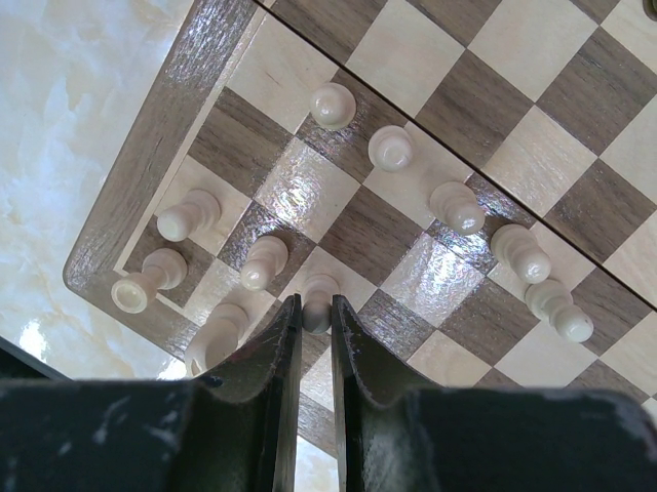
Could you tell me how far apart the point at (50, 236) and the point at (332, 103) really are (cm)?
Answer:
That's roughly 16.4 centimetres.
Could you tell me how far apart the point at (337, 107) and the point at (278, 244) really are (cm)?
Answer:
That's roughly 6.0 centimetres.
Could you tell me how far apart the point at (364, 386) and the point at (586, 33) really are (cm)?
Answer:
That's roughly 13.8 centimetres.
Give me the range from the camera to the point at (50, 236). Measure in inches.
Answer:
Somewhere near 7.8 inches.
